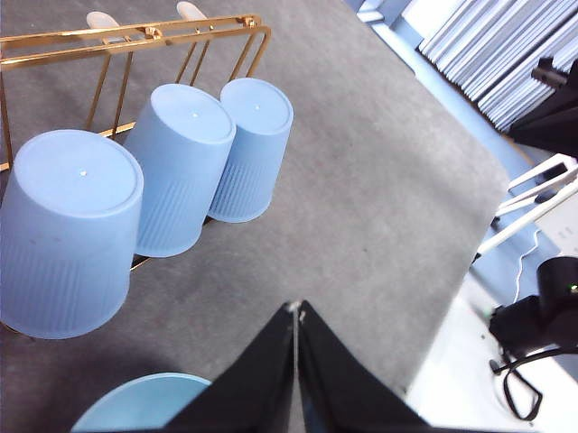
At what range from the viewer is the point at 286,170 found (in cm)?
51.8

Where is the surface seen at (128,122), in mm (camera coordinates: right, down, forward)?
(-174, -99, 430)

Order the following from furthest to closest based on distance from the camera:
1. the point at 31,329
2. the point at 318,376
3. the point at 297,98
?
the point at 297,98 > the point at 31,329 > the point at 318,376

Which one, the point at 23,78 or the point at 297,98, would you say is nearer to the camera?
the point at 23,78

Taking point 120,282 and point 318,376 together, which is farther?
point 120,282

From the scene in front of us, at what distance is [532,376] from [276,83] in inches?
21.09

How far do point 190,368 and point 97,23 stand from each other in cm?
25.4

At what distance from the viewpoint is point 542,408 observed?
513mm

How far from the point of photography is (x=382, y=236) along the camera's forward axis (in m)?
0.54

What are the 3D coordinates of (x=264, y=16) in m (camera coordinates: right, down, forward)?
(-0.054, -0.344, 0.707)

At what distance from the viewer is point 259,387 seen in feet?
0.25

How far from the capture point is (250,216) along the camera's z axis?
342 mm

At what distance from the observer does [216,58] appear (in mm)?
573

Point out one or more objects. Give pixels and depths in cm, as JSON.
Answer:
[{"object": "bowl", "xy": [144, 400], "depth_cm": 26.4}]

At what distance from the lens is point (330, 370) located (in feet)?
0.27

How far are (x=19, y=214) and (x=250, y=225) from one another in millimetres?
263

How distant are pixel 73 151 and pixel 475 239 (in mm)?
609

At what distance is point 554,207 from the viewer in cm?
180.4
